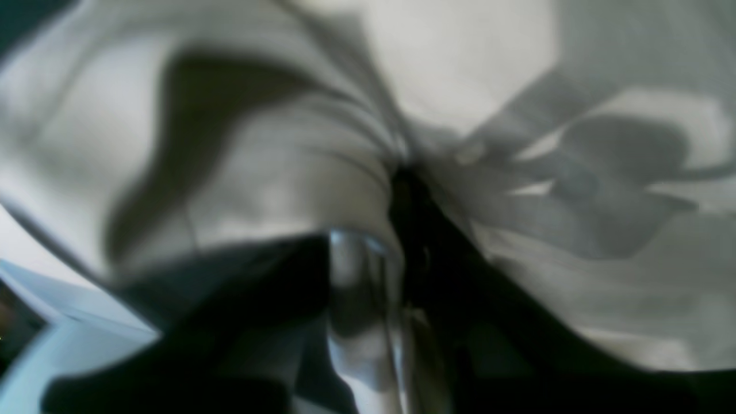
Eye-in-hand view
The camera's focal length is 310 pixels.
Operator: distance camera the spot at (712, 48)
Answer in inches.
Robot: 2.9
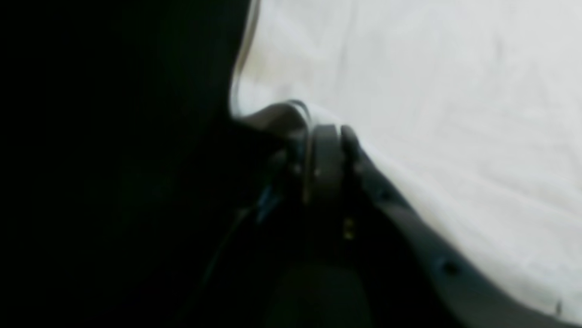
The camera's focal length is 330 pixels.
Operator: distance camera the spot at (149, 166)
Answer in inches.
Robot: 6.9
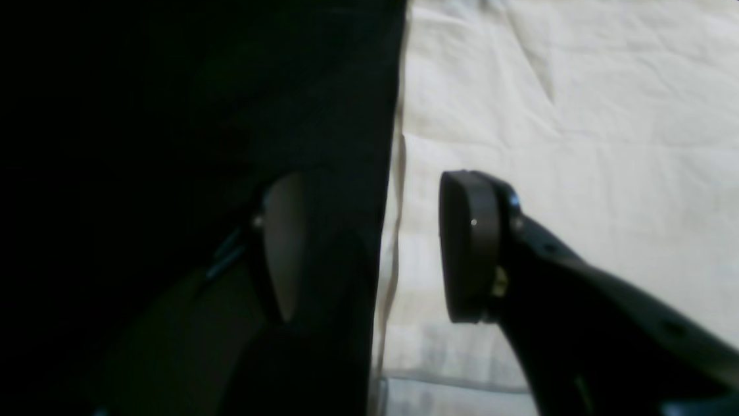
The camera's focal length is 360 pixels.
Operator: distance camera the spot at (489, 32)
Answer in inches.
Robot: 8.1
